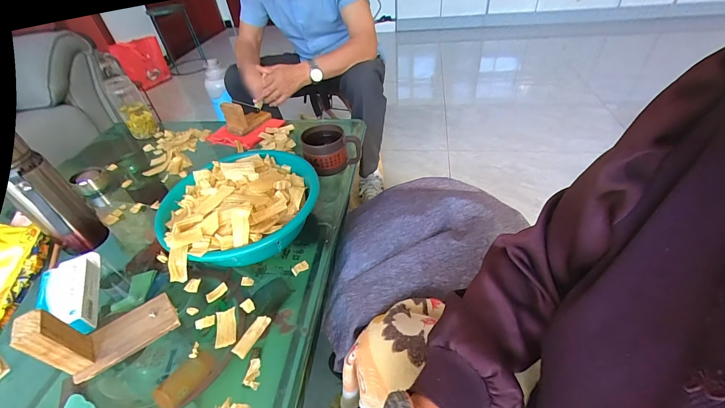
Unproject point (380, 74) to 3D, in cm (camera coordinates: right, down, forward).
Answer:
(6.3, -44.2, 110.9)

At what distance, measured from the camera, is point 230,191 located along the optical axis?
0.54 m

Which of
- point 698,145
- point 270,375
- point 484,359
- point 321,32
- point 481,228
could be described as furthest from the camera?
point 321,32

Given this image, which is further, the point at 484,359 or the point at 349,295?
the point at 349,295

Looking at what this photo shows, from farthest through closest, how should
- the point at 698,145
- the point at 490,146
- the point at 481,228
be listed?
the point at 490,146, the point at 481,228, the point at 698,145

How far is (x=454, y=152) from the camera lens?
1.60m

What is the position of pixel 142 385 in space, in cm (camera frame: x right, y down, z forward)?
(-43.5, 35.9, 64.2)

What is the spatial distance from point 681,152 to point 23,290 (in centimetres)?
83.8

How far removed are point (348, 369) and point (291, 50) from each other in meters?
1.25

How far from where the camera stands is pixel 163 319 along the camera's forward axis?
470mm

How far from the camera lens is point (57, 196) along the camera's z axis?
1.811 ft

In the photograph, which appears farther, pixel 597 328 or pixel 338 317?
pixel 338 317

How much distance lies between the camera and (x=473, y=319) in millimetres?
296

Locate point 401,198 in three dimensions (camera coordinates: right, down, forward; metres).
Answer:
(0.082, -0.013, 0.693)

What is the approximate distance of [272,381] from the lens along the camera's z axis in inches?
28.86

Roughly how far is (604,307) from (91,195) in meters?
0.96

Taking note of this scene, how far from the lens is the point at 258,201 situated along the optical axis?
0.51 meters

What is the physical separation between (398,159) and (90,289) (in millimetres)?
1334

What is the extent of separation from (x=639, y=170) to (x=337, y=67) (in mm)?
971

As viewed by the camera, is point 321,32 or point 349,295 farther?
point 321,32

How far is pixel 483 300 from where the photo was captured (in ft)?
1.04

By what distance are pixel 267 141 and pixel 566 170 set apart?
1.31 m

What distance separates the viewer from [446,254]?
1.802ft
